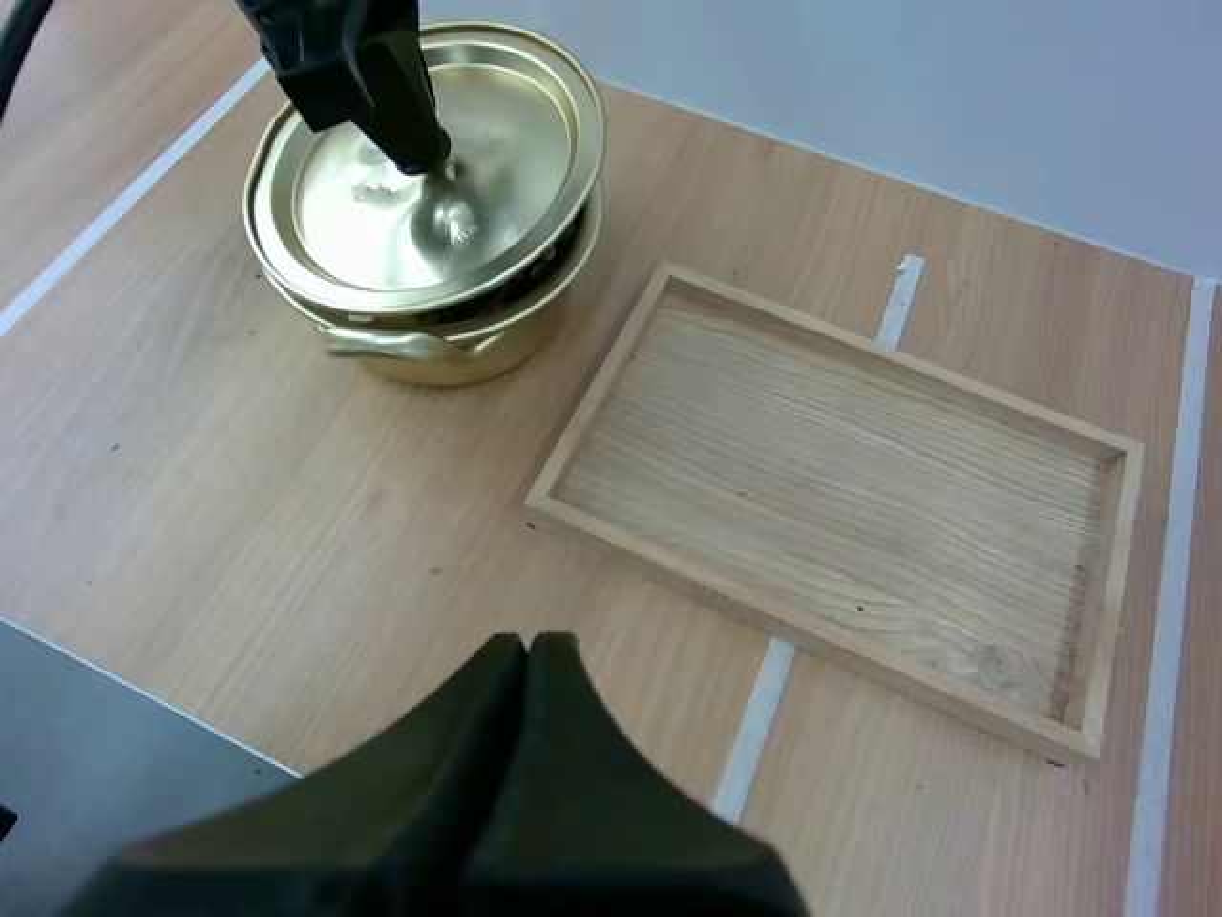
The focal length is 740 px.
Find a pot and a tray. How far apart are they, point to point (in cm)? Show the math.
Pot: at (440, 341), depth ≈ 31.4 cm
Tray: at (841, 480), depth ≈ 36.4 cm
Offset in the image plane ≈ 19.5 cm
Depth offset = 36.4 - 31.4 = 5.0 cm
Straight-line distance = √(offset in the image plane² + depth offset²) = √(19.5² + 5.0²) = 20.1 cm
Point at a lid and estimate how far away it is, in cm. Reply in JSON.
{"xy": [487, 146], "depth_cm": 34.6}
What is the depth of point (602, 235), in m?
0.439
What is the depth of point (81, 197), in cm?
44.3
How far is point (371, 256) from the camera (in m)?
0.333
